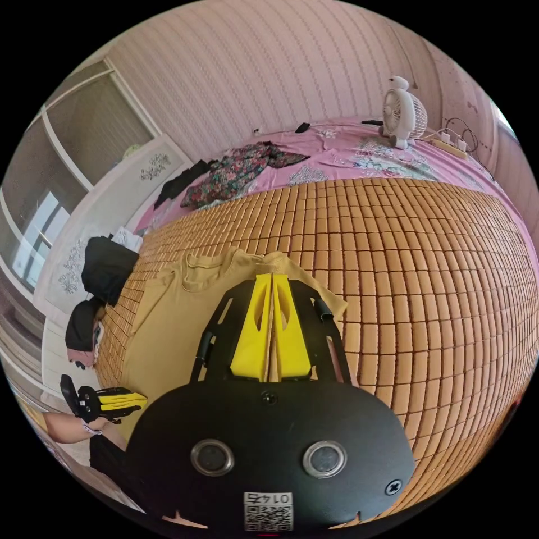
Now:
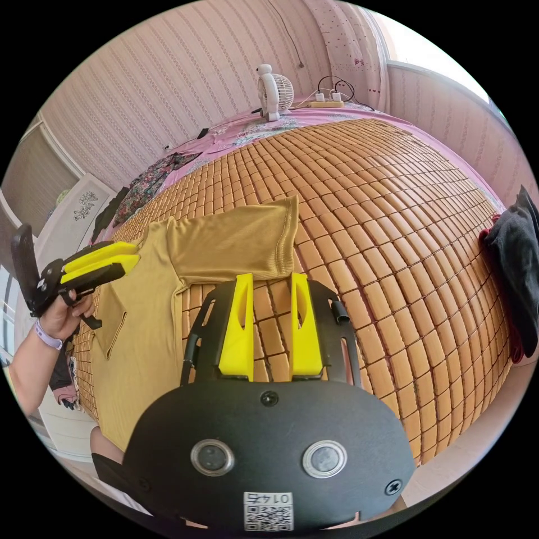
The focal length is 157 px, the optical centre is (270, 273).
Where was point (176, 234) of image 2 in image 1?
hidden
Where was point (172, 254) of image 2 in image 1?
hidden
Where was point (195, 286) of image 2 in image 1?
hidden
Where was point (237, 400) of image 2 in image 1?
on the gripper
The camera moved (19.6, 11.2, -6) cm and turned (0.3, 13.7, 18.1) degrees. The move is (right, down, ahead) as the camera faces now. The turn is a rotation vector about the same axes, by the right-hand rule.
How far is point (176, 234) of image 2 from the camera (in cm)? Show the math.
Same point in image 1: hidden, so can't triangulate
Estimated depth ~ 29.0 cm
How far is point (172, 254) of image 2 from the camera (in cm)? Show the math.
Same point in image 1: hidden, so can't triangulate
Estimated depth ~ 26.6 cm
